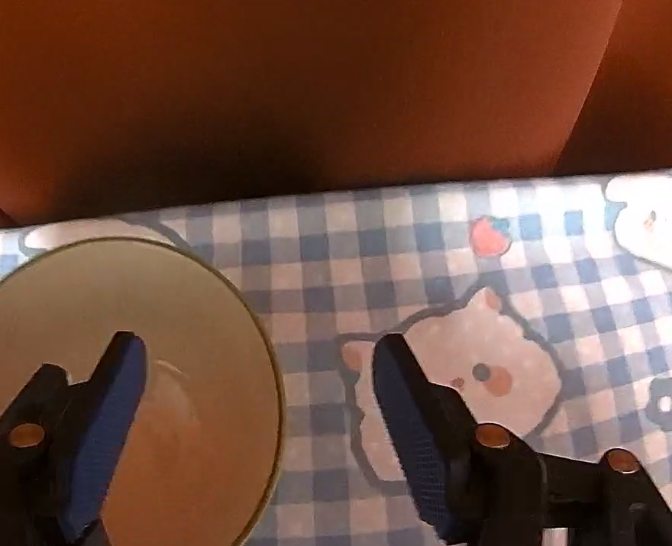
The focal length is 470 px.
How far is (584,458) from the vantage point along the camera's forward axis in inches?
7.26

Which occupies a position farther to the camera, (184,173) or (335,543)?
(184,173)

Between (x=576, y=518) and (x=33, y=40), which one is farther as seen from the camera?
(x=33, y=40)

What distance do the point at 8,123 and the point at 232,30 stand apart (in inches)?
4.45

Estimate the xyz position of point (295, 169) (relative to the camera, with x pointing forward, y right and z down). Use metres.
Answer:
(0.233, -0.020, -0.052)

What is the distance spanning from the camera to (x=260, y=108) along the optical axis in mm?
191

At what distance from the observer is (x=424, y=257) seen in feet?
0.764

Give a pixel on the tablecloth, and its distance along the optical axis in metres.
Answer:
(605, 311), 0.219 metres

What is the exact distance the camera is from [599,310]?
8.65 inches

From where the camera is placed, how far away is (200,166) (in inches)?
8.65

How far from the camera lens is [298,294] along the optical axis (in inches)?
8.74

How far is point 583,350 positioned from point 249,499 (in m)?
0.174

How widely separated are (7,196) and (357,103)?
0.646 feet

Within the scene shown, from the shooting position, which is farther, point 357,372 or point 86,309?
point 357,372

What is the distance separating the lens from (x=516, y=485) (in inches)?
2.71

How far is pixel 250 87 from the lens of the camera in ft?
0.585

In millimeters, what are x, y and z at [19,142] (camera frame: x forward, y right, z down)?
(179, -148, -60)

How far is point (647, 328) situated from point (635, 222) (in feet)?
0.218
